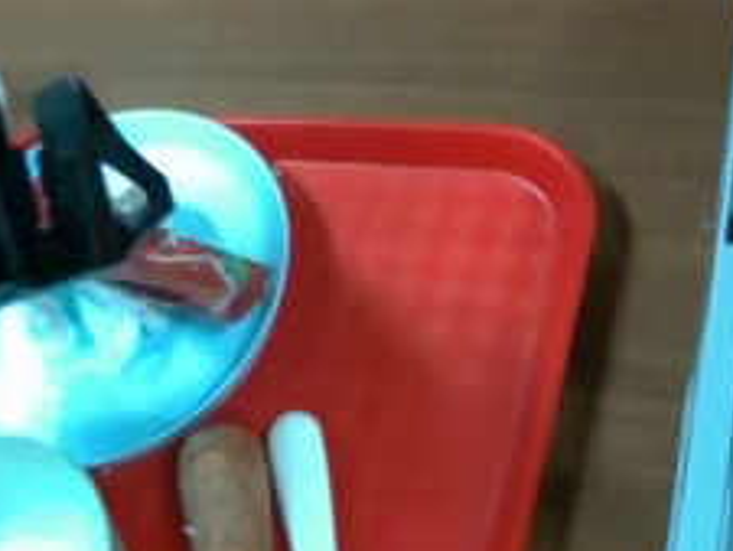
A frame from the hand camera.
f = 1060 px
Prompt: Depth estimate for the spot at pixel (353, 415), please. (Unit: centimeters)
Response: About 41.6 cm.

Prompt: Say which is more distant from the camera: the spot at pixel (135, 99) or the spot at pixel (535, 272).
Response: The spot at pixel (135, 99).

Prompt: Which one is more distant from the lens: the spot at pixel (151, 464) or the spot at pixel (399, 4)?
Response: The spot at pixel (399, 4).

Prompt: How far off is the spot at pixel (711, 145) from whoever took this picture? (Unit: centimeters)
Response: About 44.5 cm.

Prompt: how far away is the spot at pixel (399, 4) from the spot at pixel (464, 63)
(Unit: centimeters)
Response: About 5.3 cm.

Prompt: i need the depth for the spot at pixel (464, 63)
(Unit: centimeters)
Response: About 50.0 cm.

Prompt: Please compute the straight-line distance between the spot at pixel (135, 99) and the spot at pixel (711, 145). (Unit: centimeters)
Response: About 27.4 cm.

